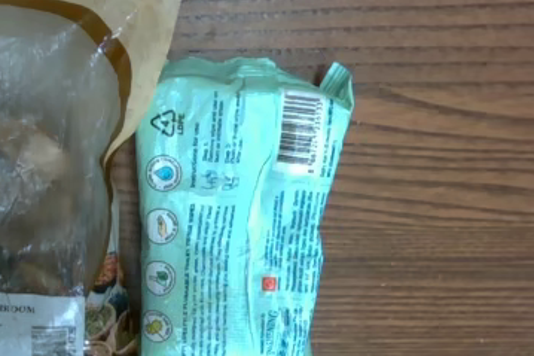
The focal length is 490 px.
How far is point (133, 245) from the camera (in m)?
0.200
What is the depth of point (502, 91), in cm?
20.4
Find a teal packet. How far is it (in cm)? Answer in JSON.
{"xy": [241, 130], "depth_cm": 16.9}
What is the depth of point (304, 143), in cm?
17.1
